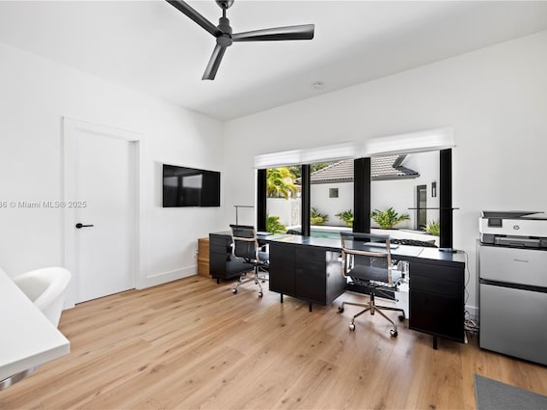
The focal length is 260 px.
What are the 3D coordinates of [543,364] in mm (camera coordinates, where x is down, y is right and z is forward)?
(1196, 2027, 2003)

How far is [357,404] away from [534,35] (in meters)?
3.47

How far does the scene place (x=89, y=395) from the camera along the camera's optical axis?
1.72 m

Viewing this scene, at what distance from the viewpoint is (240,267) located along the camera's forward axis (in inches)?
167

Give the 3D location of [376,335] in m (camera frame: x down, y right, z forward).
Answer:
(1.24, 0.98, 2.52)

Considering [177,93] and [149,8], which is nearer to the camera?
[149,8]

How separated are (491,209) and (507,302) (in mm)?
937

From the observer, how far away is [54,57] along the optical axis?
281 cm

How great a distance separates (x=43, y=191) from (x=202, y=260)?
7.48ft

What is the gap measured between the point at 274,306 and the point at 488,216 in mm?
2338

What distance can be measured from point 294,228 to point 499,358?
274 cm

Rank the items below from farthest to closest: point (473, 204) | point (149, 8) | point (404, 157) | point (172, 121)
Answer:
point (172, 121), point (404, 157), point (473, 204), point (149, 8)

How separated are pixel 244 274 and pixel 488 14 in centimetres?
418

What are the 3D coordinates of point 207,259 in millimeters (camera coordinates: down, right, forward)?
(897, -1072, 4294)

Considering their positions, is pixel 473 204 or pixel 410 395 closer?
pixel 410 395

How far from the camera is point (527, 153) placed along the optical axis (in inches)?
97.3

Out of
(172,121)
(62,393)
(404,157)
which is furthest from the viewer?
(172,121)

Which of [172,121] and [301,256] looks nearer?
[301,256]

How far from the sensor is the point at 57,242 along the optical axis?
2.96 m

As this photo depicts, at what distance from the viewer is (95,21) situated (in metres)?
2.27

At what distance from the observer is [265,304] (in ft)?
10.7

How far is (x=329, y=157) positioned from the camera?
3.65 m

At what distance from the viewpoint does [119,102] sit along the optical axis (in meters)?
3.47
